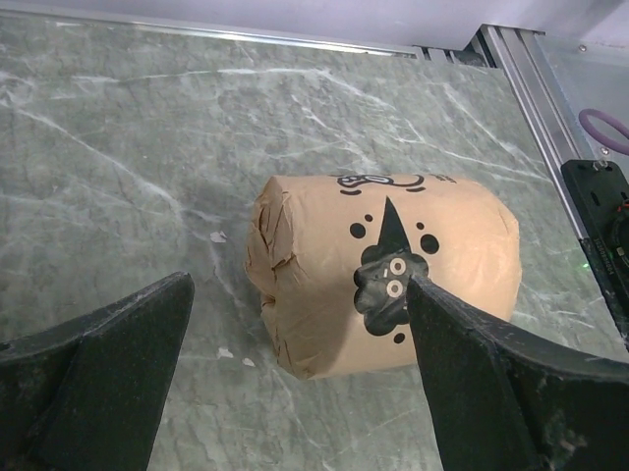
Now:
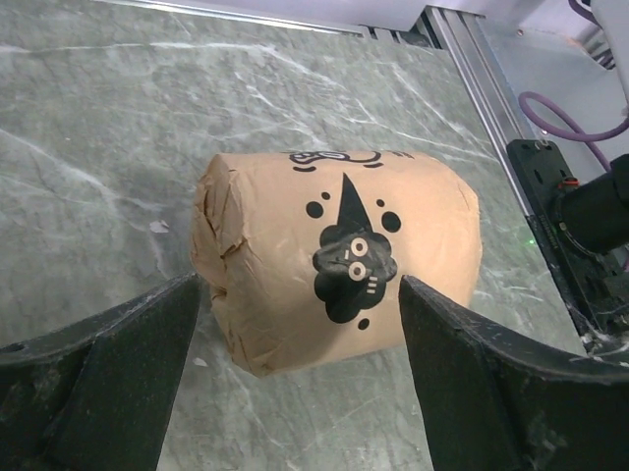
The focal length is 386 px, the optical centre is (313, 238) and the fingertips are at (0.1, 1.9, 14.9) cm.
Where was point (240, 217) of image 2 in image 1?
[290, 235]
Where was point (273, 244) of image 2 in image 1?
[319, 261]
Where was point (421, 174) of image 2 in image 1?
[461, 198]
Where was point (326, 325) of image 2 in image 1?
[363, 336]
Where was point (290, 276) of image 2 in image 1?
[333, 290]
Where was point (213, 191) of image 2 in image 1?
[268, 210]
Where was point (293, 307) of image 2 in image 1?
[334, 318]
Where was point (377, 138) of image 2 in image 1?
[425, 158]
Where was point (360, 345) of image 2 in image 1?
[395, 358]
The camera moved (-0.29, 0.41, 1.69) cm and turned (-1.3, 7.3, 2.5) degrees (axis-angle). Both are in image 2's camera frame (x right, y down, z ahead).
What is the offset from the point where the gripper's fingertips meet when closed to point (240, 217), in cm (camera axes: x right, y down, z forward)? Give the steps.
Same point in image 1: (290, 235)
Lens distortion: small
With the camera's turn undone = (290, 235) rotated by (1.3, -7.3, -2.5) degrees = (240, 228)
Parallax in y = 228 - 217 = 11 px
Pixels from centre = 228 - 238 = -10 px
Depth = (focal length * move down - pixels from centre * move ahead) / parallax = (386 * 0.41 - (-10) * 1.69) / 11 = (158.26 - (-16.9)) / 11 = 175.16 / 11 = 15.9 cm
Right of the camera = (x - centre x) * depth / focal length = (240 - 313) * 15.9 / 386 = -3.0 cm
Down from the camera = (y - centre y) * depth / focal length = (217 - 238) * 15.9 / 386 = -0.9 cm
Offset = (right, down, depth) - fingertips = (-3.0, -0.9, 15.9) - (0.1, 1.9, 14.9) = (-3.1, -2.8, 1.0) cm
Would closing now pinch that exact spot? no
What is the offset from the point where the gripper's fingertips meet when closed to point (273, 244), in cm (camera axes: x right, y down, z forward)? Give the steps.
Same point in image 1: (319, 261)
Lens distortion: small
With the camera's turn undone = (319, 261) rotated by (1.3, -7.3, -2.5) degrees = (270, 253)
Parallax in y = 253 - 244 = 9 px, too small to triangulate
Depth by eye ≈ 15.2 cm
Right of the camera = (x - centre x) * depth / focal length = (273 - 313) * 15.2 / 386 = -1.6 cm
Down from the camera = (y - centre y) * depth / focal length = (244 - 238) * 15.2 / 386 = 0.2 cm
Offset = (right, down, depth) - fingertips = (-1.6, 0.2, 15.2) - (0.1, 1.9, 14.9) = (-1.7, -1.7, 0.3) cm
Would closing now pinch that exact spot? maybe
